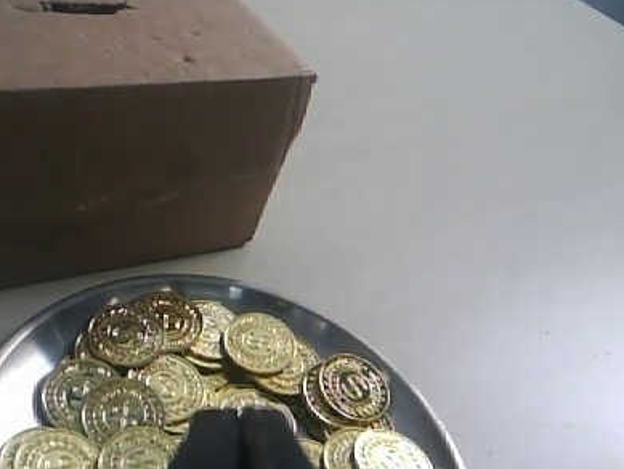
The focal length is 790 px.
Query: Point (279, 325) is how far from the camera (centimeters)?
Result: 36.7 cm
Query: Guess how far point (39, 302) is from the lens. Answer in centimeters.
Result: 34.5 cm
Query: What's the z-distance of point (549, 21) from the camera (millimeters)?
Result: 889 mm
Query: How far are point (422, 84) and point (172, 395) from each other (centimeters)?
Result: 42.1 cm
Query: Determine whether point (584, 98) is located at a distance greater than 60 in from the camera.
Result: no
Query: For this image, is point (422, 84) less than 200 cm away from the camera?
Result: yes
